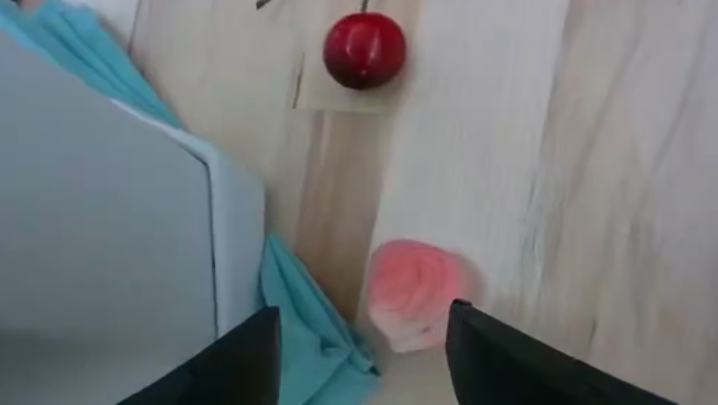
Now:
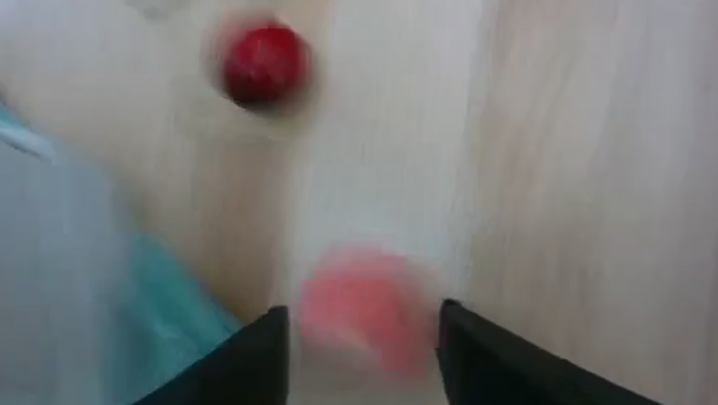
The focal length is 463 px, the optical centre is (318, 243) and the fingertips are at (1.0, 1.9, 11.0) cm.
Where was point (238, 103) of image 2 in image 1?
[345, 86]
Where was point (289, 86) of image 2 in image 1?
[388, 72]
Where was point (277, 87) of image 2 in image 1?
[380, 71]
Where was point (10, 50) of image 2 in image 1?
[160, 43]
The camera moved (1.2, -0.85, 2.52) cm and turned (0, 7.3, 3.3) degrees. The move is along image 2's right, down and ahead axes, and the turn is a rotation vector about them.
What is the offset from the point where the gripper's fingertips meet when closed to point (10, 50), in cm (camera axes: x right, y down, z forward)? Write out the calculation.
In image 1: (160, 43)
Lens distortion: small
Corrected for the turn = (160, 43) rotated by (0, -7.3, -3.3) degrees = (79, 44)
Disparity in x = 79 - 10 = 69 px
Pixels from centre = 79 - 318 = -239 px
Depth = (focal length * move right - pixels from centre * move ahead) / disparity = (463 * 1.2 - (-239) * 2.52) / 69 = (555.6 - (-602.28)) / 69 = 1157.88 / 69 = 16.8 cm
Right of the camera: about -11.3 cm
Down from the camera: about -7.1 cm
From the fingertips = (right, down, depth) - fingertips = (-11.3, -7.1, 16.8) - (1.0, 1.9, 11.0) = (-12.3, -9.0, 5.8) cm
Would the fingertips close on that exact spot? no
